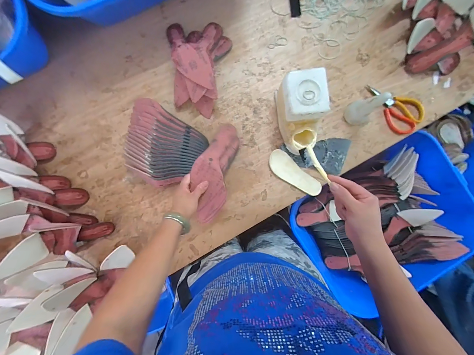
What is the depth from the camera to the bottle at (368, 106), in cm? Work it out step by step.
Opposite edges: (385, 92), (353, 125)
Actual span across the line of sight ≈ 12.8 cm
Span in pixels = √((385 - 353)² + (125 - 92)²) = 46 px
Focal length ≈ 200 px
Depth = focal length × actual span / span in pixels = 200 × 12.8 / 46 = 55.7 cm
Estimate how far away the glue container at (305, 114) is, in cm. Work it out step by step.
Opposite edges: (288, 72), (299, 154)
Actual span across the line of sight ≈ 22.9 cm
Span in pixels = √((299 - 288)² + (154 - 72)²) = 83 px
Depth = focal length × actual span / span in pixels = 200 × 22.9 / 83 = 55.2 cm
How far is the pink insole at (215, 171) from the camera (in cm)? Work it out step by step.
Opposite edges: (225, 124), (201, 222)
Actual span across the line of sight ≈ 28.4 cm
Span in pixels = √((225 - 201)² + (222 - 124)²) = 101 px
Depth = focal length × actual span / span in pixels = 200 × 28.4 / 101 = 56.2 cm
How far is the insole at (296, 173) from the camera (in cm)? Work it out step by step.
Opposite edges: (270, 153), (318, 194)
Actual span across the line of sight ≈ 19.0 cm
Span in pixels = √((318 - 270)² + (194 - 153)²) = 63 px
Depth = focal length × actual span / span in pixels = 200 × 19.0 / 63 = 60.3 cm
